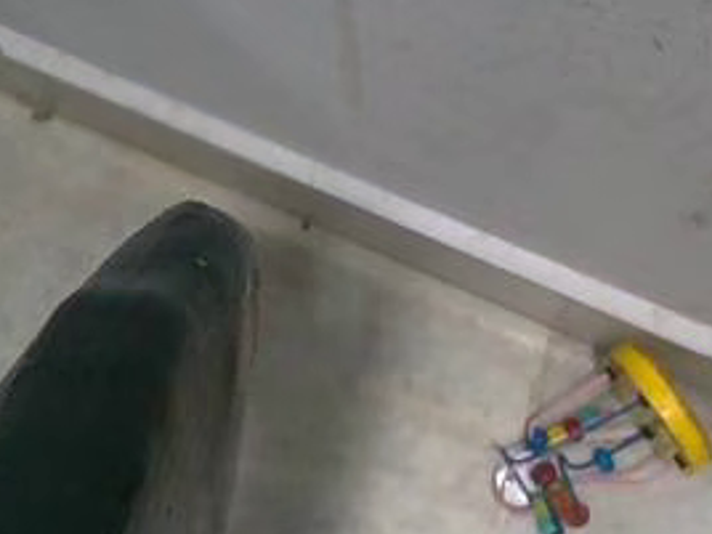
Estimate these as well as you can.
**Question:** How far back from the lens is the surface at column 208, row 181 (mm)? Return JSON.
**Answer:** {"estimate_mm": 732}

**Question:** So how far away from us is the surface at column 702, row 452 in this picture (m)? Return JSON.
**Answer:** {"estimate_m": 0.640}

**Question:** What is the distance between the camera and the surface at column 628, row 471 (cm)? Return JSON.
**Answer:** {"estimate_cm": 68.7}

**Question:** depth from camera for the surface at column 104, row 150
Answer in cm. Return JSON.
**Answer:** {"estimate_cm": 74.2}

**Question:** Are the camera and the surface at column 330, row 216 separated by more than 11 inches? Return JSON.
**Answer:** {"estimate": true}

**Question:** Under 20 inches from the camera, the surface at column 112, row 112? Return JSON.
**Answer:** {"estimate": false}

